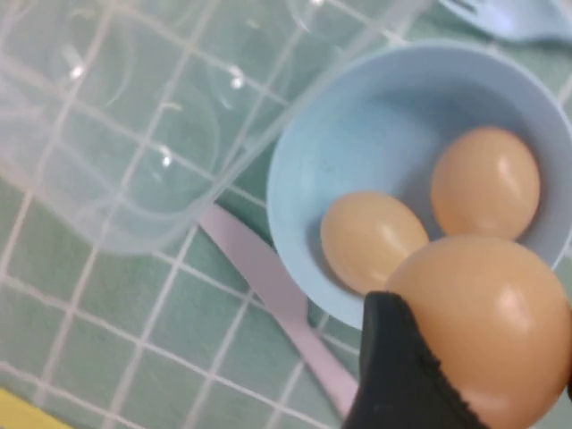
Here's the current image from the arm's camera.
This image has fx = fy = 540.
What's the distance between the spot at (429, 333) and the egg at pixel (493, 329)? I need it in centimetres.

1.3 cm

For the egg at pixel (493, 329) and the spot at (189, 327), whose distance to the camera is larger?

the spot at (189, 327)

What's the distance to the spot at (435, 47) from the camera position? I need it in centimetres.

21.1 cm

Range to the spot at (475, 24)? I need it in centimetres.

24.4 cm

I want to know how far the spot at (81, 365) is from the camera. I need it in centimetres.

30.3 cm

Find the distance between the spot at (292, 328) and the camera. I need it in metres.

0.283 m

